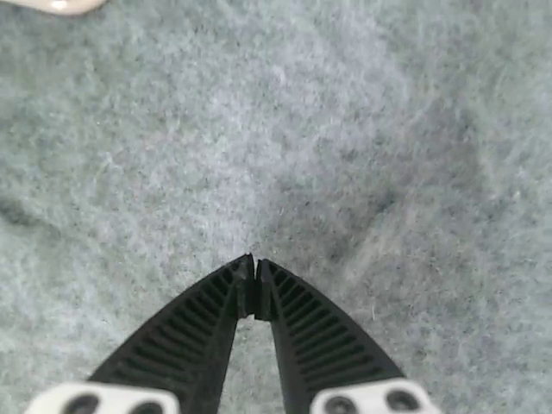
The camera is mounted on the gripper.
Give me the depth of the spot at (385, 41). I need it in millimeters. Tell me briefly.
The z-distance from the camera to the spot at (385, 41) is 137mm.

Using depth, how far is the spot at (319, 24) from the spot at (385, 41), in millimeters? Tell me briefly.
The spot at (319, 24) and the spot at (385, 41) sit about 24mm from each other.

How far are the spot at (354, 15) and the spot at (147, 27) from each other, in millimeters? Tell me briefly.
distance from the spot at (354, 15) to the spot at (147, 27) is roughly 70mm

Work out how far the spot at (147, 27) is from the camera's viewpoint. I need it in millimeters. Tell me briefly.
The camera is separated from the spot at (147, 27) by 130mm.

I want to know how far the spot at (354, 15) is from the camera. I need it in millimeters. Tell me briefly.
The camera is separated from the spot at (354, 15) by 135mm.

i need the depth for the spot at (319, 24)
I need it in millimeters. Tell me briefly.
Seen from the camera, the spot at (319, 24) lies at a depth of 135mm.

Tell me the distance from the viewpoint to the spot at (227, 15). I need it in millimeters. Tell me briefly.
The camera is separated from the spot at (227, 15) by 132mm.

